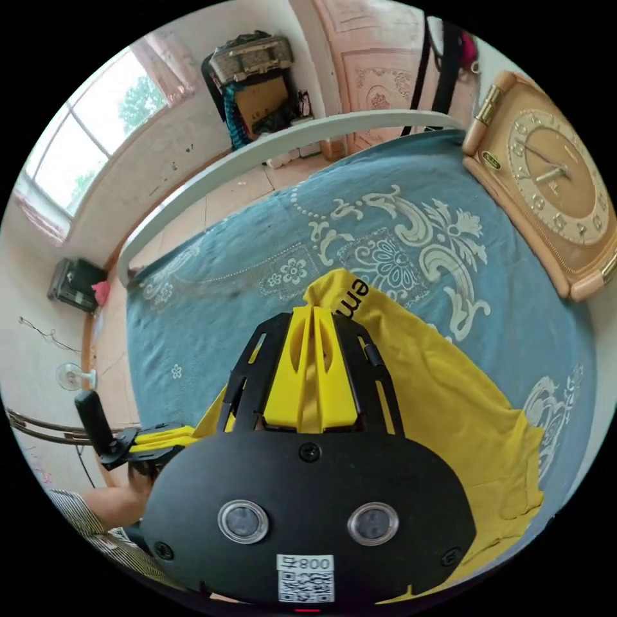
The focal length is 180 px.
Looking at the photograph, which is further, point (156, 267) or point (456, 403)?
point (156, 267)

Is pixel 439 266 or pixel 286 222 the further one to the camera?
pixel 286 222

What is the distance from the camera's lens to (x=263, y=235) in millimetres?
256

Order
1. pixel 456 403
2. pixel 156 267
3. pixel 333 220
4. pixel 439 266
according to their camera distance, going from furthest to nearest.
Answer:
pixel 156 267
pixel 333 220
pixel 439 266
pixel 456 403

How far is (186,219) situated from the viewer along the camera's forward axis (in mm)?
1527

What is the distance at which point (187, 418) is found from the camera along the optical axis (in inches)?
7.94

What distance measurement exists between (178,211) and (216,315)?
199mm

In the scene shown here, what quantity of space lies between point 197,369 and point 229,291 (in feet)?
0.40

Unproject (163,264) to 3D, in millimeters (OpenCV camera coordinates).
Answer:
(-313, -104, 299)

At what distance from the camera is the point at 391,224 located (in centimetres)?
21.7

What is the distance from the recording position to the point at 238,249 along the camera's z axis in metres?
0.26

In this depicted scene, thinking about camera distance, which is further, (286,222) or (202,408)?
(286,222)

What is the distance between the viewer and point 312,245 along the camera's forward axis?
23.3 cm

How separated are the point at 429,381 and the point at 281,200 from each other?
0.33 meters

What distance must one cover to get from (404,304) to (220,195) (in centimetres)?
202.7

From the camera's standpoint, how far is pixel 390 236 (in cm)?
21.4

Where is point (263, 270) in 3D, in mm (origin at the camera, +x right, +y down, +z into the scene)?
(-65, -59, 239)

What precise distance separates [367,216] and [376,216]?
0.046 feet

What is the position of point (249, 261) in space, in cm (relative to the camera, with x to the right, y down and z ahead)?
(-8.9, -7.7, 24.9)

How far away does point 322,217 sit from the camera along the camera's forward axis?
241mm

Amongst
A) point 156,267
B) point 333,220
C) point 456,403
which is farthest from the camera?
point 156,267

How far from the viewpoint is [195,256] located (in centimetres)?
28.1

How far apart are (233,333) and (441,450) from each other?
28.5 centimetres
